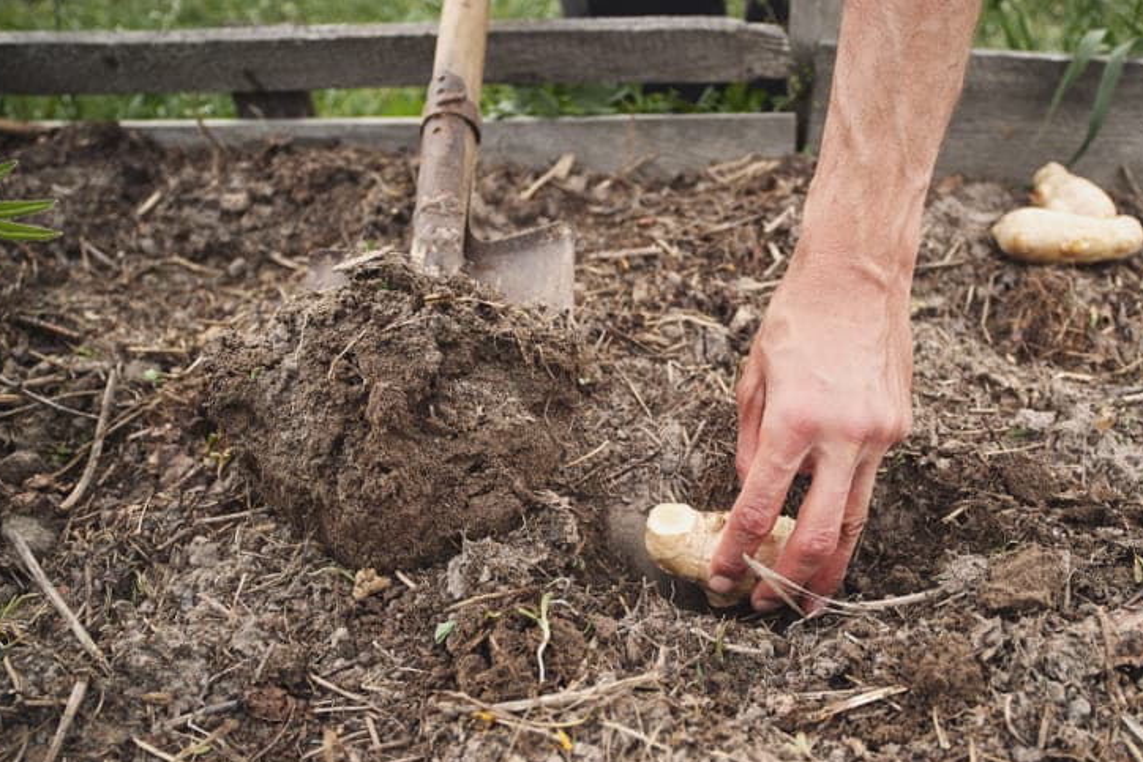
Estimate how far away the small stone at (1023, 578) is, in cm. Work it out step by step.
Endpoints: (977, 586), (1069, 586)
Real span ≈ 5.4 cm
Span in pixels = 1069 − 977 = 92 px
Focal length ≈ 1330 px
Distance from the camera = focal length × real span / span in pixels = 1330 × 5.4 / 92 = 78.1 cm
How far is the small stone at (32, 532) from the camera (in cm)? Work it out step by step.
Endpoints: (4, 518), (54, 547)
Real span ≈ 3.5 cm
Span in pixels = √((54 − 4)² + (547 − 518)²) = 58 px
Distance from the camera = focal length × real span / span in pixels = 1330 × 3.5 / 58 = 80.3 cm
